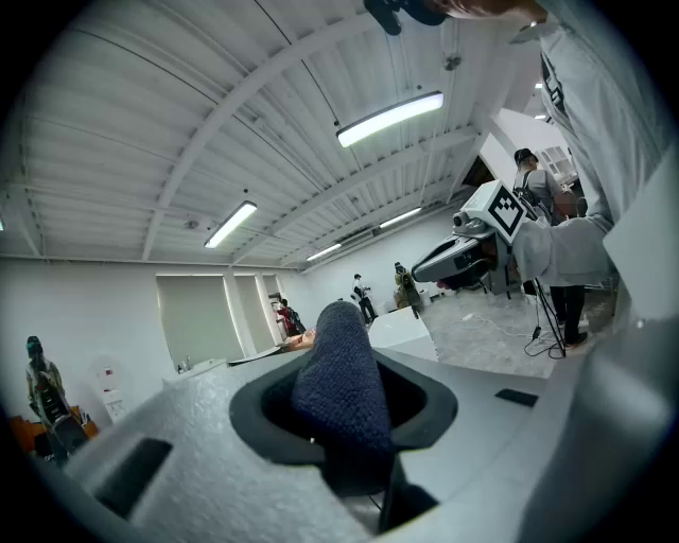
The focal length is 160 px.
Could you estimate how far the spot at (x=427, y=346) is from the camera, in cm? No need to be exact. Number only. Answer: 124
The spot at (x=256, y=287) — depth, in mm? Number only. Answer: 3971
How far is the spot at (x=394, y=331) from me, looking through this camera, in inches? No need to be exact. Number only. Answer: 68
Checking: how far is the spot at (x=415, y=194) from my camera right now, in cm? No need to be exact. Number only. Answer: 331
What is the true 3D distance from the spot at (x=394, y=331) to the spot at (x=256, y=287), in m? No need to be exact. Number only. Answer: 3.60
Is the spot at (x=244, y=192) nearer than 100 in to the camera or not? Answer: Yes
